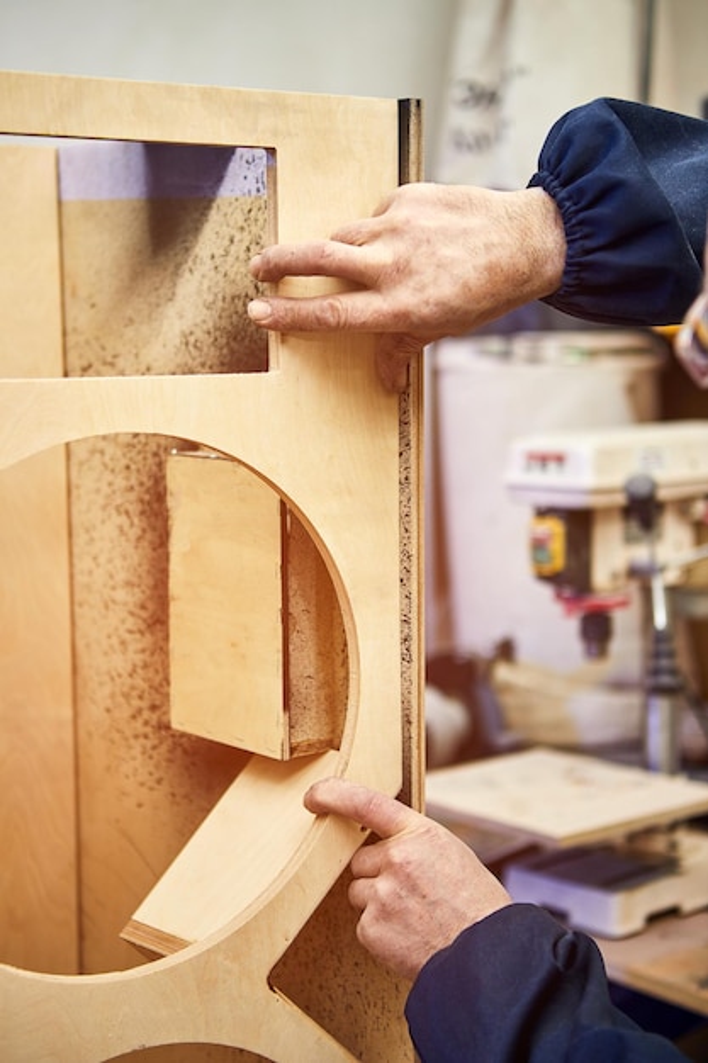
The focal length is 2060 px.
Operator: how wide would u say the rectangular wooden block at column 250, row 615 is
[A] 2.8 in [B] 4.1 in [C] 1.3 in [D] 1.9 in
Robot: B
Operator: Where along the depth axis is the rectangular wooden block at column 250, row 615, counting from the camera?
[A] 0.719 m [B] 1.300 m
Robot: B
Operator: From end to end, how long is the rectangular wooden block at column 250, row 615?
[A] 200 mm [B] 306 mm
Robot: A
